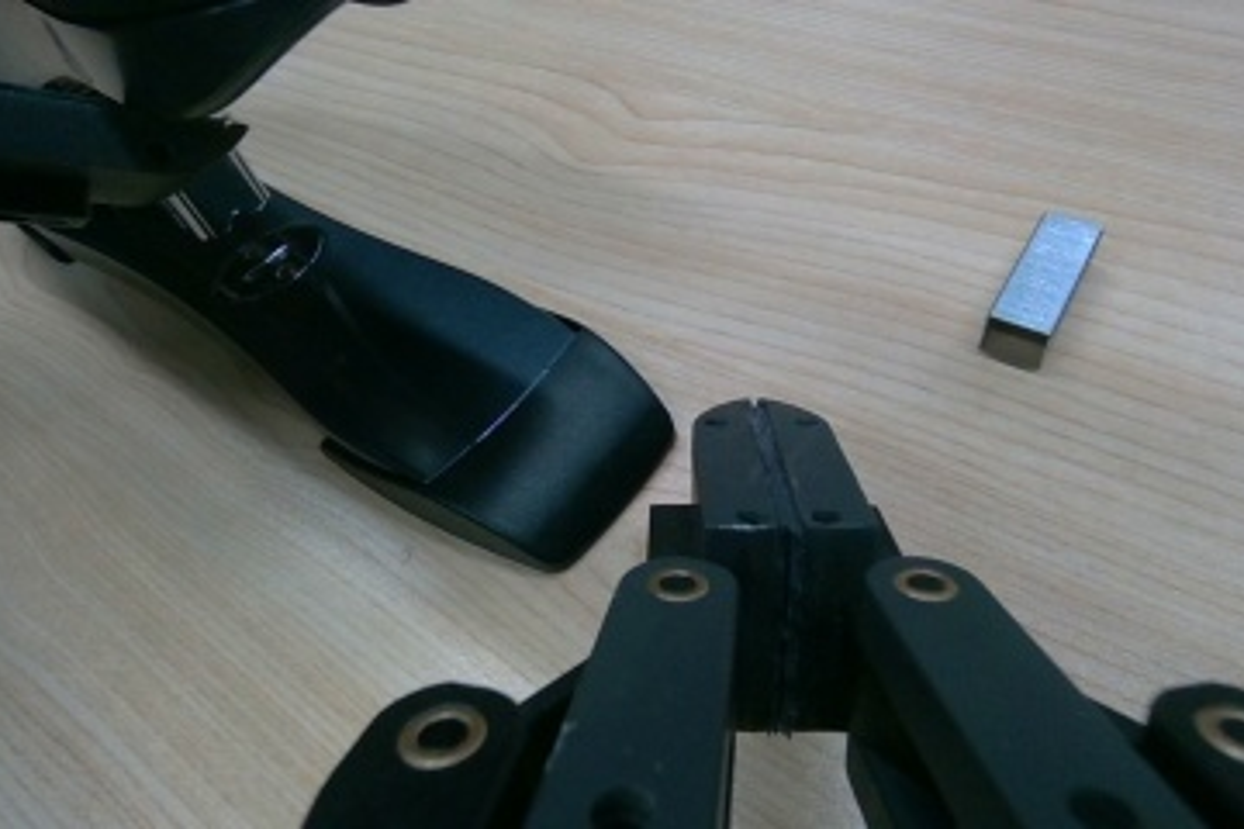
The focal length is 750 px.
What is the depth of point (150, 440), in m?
0.170
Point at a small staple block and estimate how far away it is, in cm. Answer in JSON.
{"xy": [1028, 309], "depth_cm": 14.8}
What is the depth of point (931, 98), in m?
0.212
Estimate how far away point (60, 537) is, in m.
0.156
